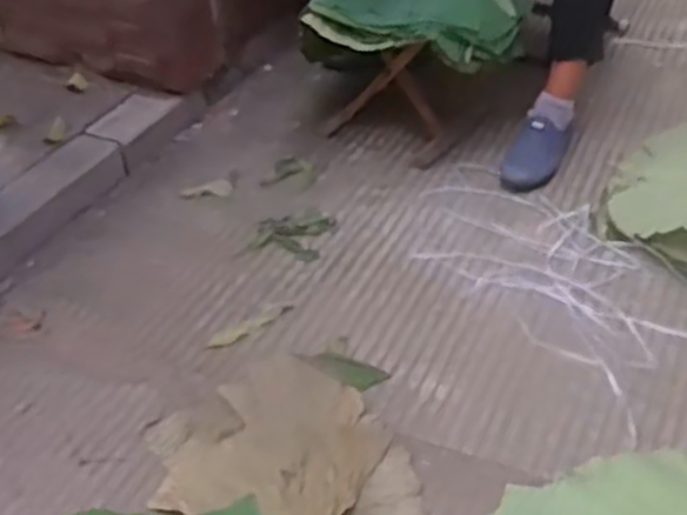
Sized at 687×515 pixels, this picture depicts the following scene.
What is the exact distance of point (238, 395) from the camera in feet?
4.426

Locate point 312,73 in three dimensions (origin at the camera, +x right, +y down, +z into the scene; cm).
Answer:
(-7.4, -44.3, 212.4)

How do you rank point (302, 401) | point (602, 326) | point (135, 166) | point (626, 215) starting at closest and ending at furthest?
point (302, 401), point (602, 326), point (626, 215), point (135, 166)

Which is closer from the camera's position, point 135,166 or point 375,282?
point 375,282

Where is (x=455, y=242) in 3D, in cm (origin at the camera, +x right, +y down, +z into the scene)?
(21.7, -2.6, 166.6)

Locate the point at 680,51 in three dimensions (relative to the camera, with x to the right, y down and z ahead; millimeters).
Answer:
(860, -523, 2227)

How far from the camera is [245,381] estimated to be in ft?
4.486

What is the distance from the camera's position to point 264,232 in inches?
66.87

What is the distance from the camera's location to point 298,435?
1.235 meters

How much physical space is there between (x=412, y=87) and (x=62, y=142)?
0.767 metres

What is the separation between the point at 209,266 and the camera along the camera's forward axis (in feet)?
5.276

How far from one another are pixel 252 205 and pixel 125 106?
390 millimetres

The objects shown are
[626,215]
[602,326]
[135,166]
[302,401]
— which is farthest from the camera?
[135,166]

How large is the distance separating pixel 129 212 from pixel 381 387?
0.723 metres

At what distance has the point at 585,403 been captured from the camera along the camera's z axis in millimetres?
1291

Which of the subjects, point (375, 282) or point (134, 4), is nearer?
point (375, 282)

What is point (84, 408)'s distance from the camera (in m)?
1.343

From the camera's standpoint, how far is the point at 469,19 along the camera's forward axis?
1.664 meters

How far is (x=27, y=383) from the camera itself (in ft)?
4.534

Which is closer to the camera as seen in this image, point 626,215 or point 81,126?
point 626,215

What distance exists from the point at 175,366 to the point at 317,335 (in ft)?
0.775

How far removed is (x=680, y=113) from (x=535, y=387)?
3.180 ft

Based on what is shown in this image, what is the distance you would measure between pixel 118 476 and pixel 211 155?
0.871m
